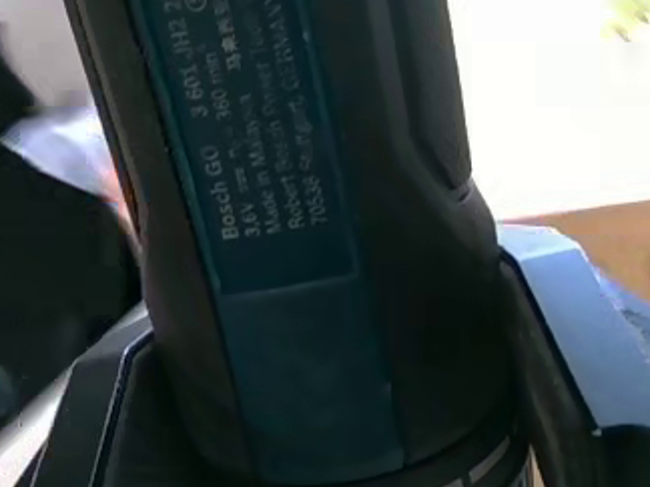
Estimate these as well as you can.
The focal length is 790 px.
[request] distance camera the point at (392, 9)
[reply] 6.4 cm
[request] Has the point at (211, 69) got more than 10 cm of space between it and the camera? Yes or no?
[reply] no
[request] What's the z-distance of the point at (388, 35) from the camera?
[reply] 6.4 cm
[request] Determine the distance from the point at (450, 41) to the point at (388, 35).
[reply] 0.9 cm
